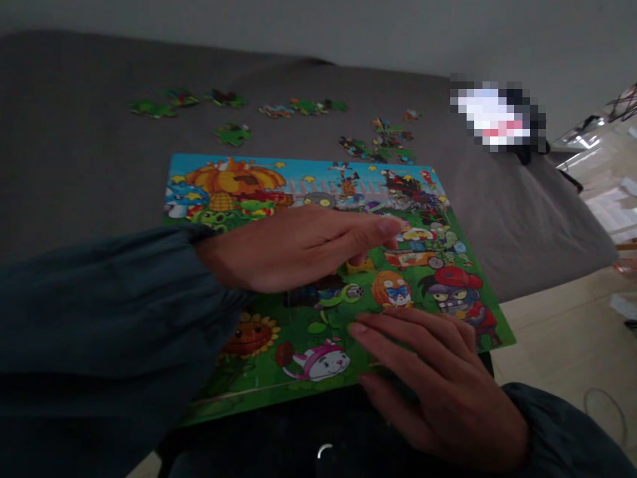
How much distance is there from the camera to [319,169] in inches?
11.60

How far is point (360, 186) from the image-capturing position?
0.29m

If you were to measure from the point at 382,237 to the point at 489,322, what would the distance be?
6.98 inches

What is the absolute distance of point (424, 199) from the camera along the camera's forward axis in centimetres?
28.5

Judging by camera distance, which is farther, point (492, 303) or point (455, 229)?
point (455, 229)

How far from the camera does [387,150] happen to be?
1.074 ft

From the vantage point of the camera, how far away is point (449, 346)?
144 mm

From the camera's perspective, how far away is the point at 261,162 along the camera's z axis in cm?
29.4

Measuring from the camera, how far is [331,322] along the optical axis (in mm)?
203

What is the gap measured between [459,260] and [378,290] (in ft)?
0.35

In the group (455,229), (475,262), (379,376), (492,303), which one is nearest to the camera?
(379,376)

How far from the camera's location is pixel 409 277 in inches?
8.88

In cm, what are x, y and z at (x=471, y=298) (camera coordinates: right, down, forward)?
(15.5, 8.1, 21.6)

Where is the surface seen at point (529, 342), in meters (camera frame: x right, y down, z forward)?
(0.902, 0.599, 0.845)

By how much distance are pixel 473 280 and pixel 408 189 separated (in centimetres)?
16.5

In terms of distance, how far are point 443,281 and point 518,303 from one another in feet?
3.73

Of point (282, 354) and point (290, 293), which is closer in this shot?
point (282, 354)

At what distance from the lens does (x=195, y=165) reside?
282 millimetres

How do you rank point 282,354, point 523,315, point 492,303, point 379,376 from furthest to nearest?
point 523,315 > point 492,303 > point 282,354 > point 379,376

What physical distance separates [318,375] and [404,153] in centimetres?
35.4

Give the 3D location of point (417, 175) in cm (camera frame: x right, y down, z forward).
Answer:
(13.2, -11.4, 30.7)

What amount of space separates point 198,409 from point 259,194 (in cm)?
23.0

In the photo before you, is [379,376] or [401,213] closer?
[379,376]
